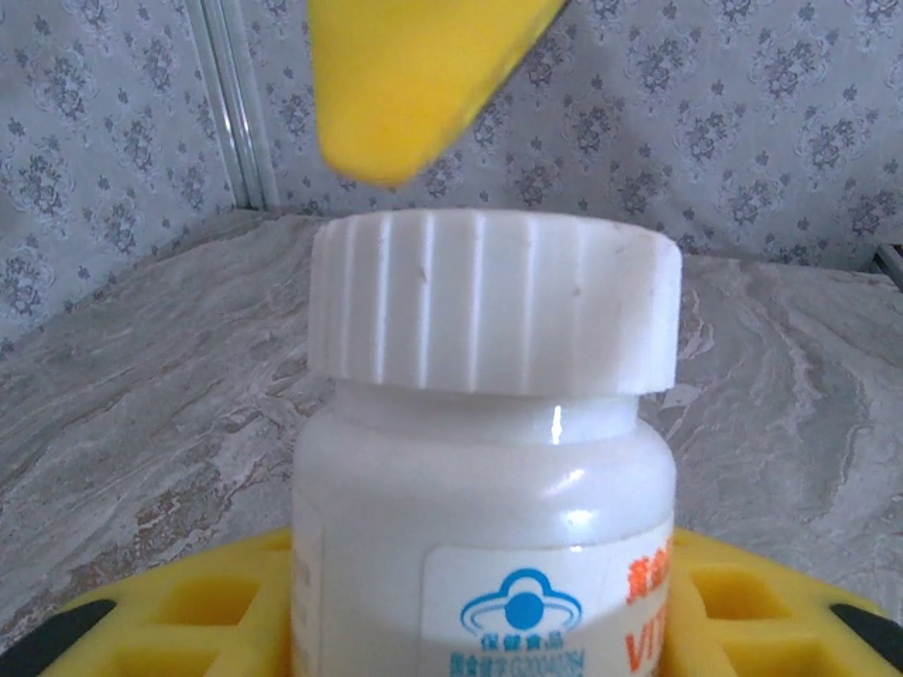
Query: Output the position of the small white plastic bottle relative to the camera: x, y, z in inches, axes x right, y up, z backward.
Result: (0.1, -0.5, -1.8)
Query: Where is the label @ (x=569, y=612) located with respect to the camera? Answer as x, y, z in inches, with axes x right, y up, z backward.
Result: (0.4, -0.9, -1.8)
